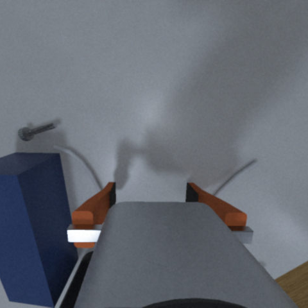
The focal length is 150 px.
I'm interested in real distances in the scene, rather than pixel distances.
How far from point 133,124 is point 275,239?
0.204m

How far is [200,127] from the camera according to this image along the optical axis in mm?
153

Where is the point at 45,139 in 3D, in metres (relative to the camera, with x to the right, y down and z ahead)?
(-0.119, -0.015, 0.157)

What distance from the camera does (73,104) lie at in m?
0.146

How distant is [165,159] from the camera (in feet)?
0.535

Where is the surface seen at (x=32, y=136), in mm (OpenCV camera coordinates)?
(-131, -19, 153)

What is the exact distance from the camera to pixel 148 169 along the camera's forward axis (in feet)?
0.548

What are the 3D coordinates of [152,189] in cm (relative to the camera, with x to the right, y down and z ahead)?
(-0.2, 4.0, 17.4)

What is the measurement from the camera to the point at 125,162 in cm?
16.5

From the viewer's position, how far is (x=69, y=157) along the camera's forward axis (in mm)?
163

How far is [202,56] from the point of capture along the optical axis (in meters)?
0.135

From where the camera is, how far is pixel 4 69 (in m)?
0.135

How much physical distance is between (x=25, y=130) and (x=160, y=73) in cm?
14.6

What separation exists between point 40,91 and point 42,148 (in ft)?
0.199

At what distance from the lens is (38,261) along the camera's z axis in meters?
0.136
